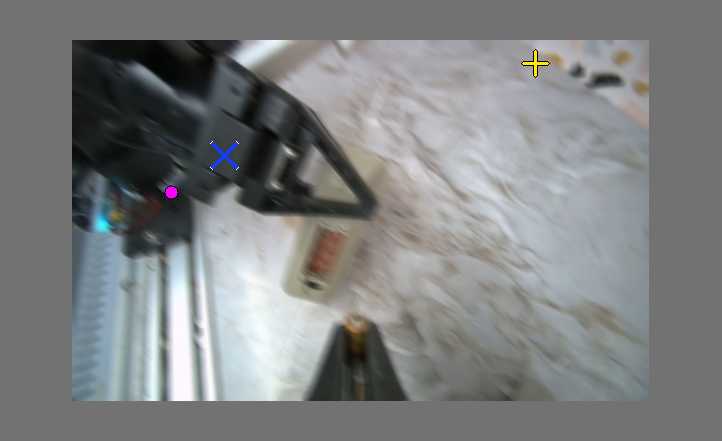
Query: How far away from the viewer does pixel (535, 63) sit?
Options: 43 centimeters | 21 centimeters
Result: 43 centimeters
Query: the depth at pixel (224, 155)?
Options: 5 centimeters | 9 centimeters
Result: 9 centimeters
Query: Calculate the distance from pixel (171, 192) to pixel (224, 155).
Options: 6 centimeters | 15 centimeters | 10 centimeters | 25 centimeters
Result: 25 centimeters
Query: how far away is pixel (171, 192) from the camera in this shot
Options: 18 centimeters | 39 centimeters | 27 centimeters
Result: 27 centimeters
